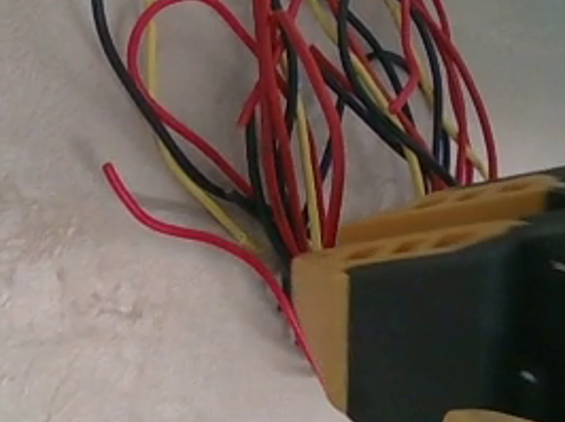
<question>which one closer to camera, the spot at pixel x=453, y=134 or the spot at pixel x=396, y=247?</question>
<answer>The spot at pixel x=396, y=247, by the look of it.</answer>
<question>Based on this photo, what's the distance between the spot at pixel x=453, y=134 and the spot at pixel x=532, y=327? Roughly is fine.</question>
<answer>Roughly 18 centimetres.</answer>
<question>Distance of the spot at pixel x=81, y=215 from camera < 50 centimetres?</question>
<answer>yes</answer>
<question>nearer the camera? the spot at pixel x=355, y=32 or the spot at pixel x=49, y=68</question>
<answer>Going with the spot at pixel x=49, y=68.</answer>
